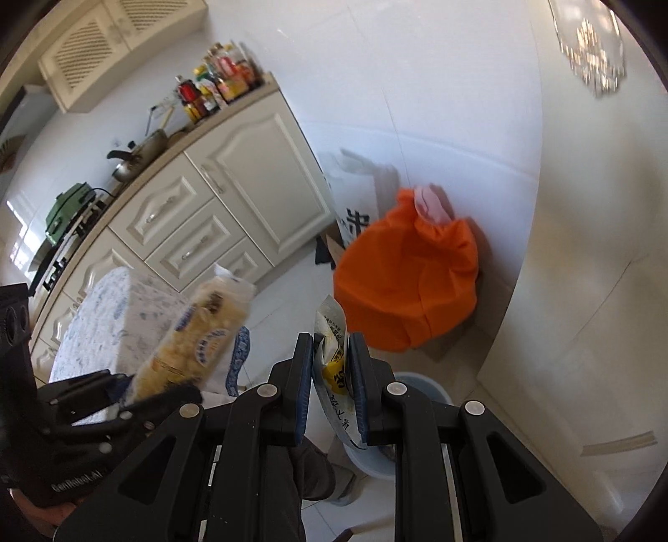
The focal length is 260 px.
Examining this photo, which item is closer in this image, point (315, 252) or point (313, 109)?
point (313, 109)

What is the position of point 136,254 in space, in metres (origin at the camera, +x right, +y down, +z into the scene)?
(-0.734, -0.075, 0.792)

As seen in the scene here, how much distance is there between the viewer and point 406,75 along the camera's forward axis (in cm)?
33.5

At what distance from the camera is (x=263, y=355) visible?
1010 millimetres

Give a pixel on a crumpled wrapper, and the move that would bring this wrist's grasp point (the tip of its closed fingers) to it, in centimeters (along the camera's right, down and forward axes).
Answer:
(334, 367), offset (0.2, 0.3, -2.5)

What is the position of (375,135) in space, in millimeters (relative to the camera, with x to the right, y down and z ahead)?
(114, -336, 555)

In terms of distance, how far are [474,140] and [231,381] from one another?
0.600m

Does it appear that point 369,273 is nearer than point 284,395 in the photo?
No

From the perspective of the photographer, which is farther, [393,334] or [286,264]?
[286,264]

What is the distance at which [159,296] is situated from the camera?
346 mm

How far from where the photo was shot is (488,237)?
46.1 centimetres

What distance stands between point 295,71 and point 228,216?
1.932ft

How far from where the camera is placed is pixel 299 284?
116.6cm

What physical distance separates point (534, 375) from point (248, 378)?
0.979 metres

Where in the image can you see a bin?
(422,386)

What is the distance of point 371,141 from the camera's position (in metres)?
0.587

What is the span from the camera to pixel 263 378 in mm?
948

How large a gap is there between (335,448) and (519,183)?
2.704 ft

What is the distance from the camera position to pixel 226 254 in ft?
3.327
